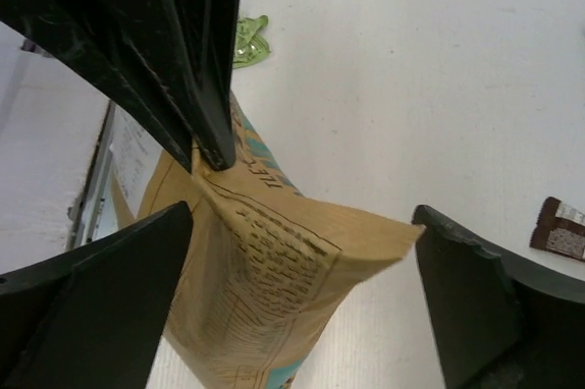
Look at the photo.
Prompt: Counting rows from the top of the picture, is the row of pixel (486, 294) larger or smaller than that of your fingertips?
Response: The row number is larger for pixel (486, 294).

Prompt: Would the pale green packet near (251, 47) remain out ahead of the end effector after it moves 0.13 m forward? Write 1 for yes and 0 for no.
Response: 1

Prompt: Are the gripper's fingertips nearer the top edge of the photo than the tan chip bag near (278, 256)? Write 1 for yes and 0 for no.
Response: 1.

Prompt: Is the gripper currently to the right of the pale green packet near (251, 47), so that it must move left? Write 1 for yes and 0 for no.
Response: 1

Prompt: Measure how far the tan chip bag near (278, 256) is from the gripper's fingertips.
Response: Close to 28 mm.

